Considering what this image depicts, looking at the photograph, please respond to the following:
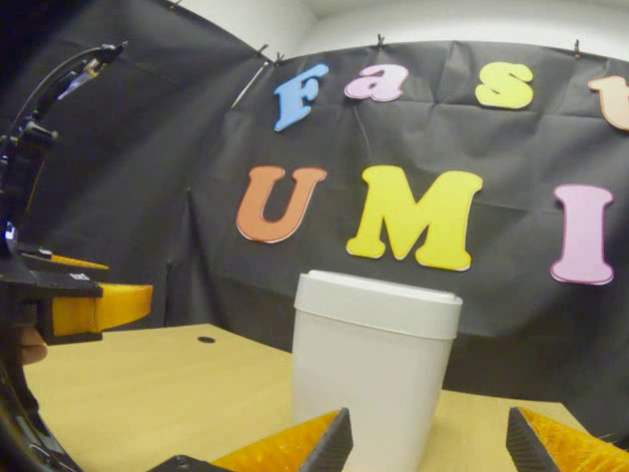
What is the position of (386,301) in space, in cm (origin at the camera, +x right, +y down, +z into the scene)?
(7.6, 7.9, 33.3)

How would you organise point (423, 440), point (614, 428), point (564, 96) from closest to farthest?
point (423, 440) → point (614, 428) → point (564, 96)

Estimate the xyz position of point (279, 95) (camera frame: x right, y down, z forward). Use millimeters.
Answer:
(-202, -667, 1257)

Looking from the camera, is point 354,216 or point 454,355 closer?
point 454,355

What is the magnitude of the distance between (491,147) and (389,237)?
421 mm

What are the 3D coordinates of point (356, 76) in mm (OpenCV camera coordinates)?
(96, -700, 1108)

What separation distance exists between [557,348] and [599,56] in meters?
1.18

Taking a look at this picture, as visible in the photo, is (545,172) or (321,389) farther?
(545,172)

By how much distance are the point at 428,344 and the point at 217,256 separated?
0.93m

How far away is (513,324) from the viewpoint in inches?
25.02

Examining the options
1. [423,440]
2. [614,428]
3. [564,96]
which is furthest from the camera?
[564,96]

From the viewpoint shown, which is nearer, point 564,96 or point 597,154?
point 597,154

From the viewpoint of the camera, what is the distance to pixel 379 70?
3.515ft

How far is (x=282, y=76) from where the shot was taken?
4.292 feet

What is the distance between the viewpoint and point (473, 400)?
23.77 inches

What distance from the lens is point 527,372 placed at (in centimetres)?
59.6

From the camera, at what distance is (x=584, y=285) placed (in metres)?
0.56

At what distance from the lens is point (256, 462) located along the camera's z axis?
0.300ft

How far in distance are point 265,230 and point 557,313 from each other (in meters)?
0.90

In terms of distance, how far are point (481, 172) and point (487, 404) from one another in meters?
0.70

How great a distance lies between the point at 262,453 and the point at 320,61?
149.4 cm

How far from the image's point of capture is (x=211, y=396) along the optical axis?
53.6 cm

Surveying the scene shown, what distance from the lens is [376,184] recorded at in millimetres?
925
